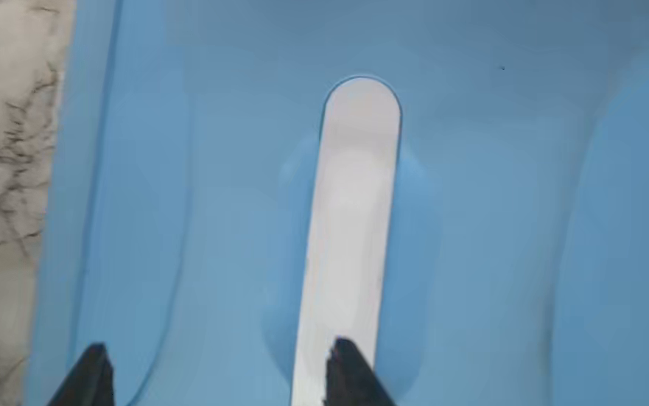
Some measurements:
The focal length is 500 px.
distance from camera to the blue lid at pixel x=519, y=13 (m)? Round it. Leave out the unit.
0.16
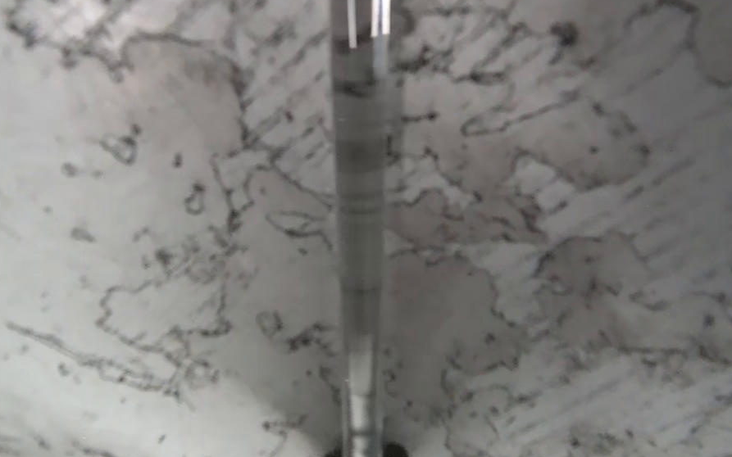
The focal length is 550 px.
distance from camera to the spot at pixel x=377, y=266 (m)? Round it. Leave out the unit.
0.08
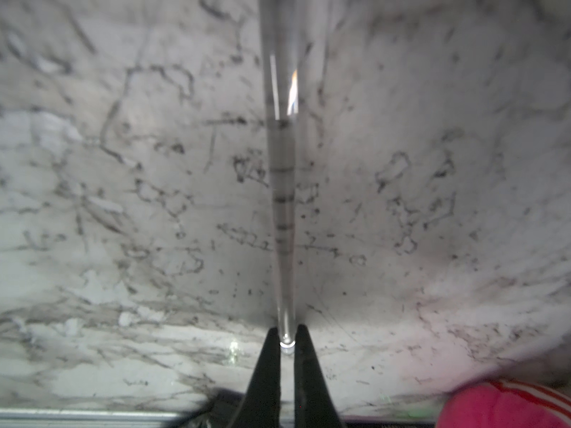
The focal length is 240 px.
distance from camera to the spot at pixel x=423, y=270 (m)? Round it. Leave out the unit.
0.09
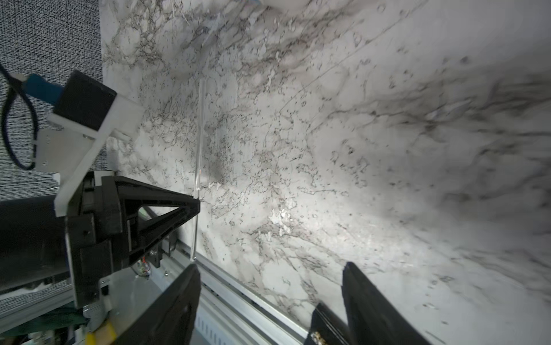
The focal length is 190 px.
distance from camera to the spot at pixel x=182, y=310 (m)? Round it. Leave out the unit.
0.08
